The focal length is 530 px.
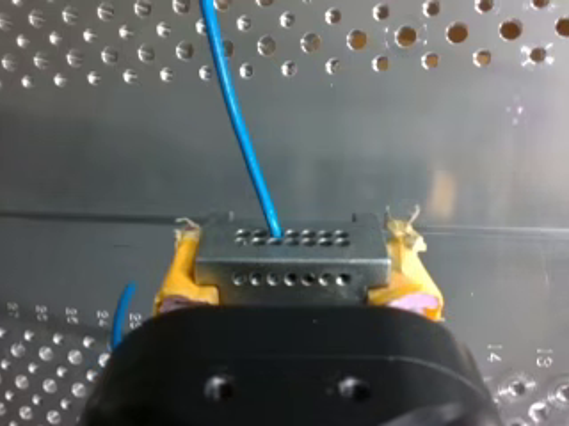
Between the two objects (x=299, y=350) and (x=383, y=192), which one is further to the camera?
(x=383, y=192)

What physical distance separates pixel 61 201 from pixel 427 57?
0.654 feet

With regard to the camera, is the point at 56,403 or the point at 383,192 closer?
the point at 383,192

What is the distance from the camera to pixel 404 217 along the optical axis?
236 mm

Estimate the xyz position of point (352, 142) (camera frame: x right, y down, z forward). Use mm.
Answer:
(30, -31, 238)

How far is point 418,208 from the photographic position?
0.767 feet

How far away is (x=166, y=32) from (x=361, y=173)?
114 mm

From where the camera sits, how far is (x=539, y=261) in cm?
22.2

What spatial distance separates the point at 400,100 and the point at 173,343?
175 mm

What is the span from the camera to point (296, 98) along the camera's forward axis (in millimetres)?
243

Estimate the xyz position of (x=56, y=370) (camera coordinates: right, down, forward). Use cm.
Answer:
(-13.1, 9.1, 30.9)

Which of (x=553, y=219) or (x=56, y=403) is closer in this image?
(x=553, y=219)

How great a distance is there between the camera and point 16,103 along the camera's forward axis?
0.29 metres

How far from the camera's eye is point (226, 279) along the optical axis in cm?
12.2

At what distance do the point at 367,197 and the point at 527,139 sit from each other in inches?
2.72

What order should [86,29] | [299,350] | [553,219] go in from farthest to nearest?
[86,29] → [553,219] → [299,350]

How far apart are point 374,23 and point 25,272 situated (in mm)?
229

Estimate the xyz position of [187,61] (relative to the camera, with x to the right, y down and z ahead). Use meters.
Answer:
(-0.046, -0.071, 0.255)

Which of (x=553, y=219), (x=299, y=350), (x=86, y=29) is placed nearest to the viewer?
(x=299, y=350)

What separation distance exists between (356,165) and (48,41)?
168mm

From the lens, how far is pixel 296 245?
0.407 ft

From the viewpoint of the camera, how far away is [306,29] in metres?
0.24

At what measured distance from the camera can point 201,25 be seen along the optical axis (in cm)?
25.0
